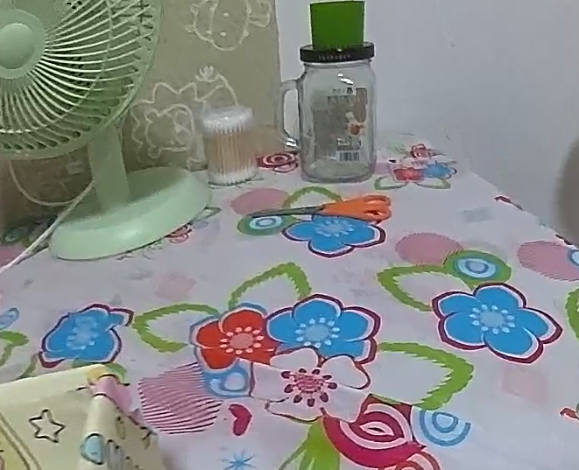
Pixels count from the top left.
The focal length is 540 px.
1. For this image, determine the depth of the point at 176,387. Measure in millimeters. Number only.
307
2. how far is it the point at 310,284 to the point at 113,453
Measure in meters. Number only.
0.248
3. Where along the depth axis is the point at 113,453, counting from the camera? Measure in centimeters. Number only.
15.6
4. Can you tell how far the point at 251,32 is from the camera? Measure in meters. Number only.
0.612
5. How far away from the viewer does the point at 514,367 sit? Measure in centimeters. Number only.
28.7
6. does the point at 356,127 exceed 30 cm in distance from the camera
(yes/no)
Yes
